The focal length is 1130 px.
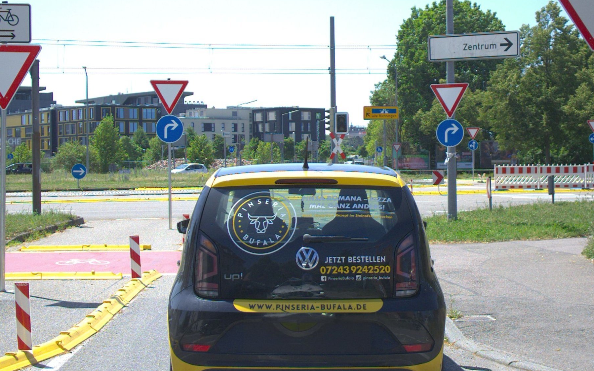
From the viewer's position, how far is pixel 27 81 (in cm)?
1301

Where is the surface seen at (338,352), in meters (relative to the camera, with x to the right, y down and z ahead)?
(0.22, 0.87, 5.98)

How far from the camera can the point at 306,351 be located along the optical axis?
6.07 metres

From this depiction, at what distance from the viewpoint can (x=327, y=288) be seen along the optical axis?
6133 mm

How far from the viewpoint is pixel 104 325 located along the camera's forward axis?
401 inches

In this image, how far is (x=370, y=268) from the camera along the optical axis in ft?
20.2

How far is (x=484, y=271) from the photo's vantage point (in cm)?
1433

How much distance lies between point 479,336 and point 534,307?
53.7 inches

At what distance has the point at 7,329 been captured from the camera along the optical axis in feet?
33.3

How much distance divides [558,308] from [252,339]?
5360mm

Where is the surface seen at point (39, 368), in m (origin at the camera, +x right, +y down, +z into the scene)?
(-1.91, 1.35, 8.36)

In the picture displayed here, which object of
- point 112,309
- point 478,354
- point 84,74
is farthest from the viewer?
point 84,74

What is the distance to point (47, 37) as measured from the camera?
601 inches

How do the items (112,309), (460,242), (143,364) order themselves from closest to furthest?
(143,364), (112,309), (460,242)

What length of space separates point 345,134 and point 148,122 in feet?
120

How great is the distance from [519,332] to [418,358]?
12.2 feet

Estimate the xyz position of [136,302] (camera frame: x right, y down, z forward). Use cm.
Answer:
(-170, 122, 1197)

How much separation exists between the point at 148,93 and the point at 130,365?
16.7 meters

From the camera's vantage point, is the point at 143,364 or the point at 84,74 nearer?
the point at 143,364

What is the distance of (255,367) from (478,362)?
2.96m

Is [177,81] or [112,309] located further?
[177,81]

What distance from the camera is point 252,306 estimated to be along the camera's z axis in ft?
19.8

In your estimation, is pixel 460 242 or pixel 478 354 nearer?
pixel 478 354
